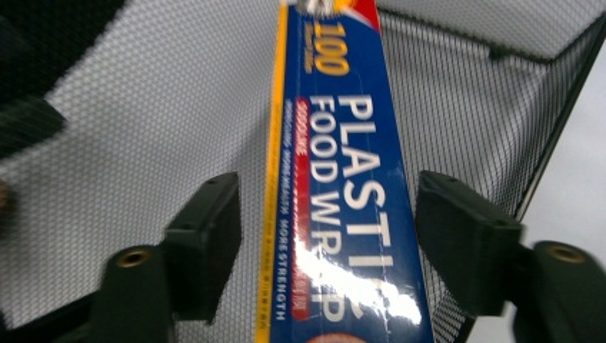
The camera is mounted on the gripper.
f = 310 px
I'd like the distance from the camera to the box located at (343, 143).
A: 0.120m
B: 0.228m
A
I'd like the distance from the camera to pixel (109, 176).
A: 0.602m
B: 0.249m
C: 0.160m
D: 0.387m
B
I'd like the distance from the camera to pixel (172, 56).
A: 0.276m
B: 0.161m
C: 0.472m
A
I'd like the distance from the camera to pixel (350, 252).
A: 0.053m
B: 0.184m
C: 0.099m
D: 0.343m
C
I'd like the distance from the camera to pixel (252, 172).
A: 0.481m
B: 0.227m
B
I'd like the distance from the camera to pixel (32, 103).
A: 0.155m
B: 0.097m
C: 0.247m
A
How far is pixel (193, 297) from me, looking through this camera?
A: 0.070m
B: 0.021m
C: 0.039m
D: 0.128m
A
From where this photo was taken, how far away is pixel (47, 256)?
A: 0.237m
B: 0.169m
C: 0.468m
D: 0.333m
A
